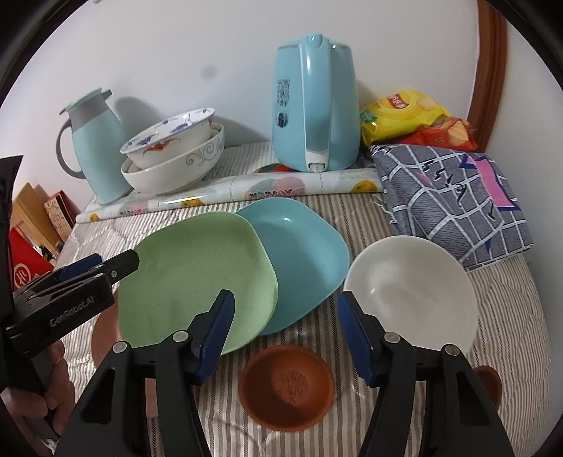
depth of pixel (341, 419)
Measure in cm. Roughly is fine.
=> About 13 cm
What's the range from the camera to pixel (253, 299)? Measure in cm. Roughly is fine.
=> About 17 cm
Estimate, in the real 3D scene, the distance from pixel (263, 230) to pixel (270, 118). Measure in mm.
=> About 269 mm
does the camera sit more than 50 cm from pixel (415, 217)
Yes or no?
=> No
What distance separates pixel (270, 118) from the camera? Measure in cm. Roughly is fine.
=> About 39 cm
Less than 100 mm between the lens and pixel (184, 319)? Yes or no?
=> No
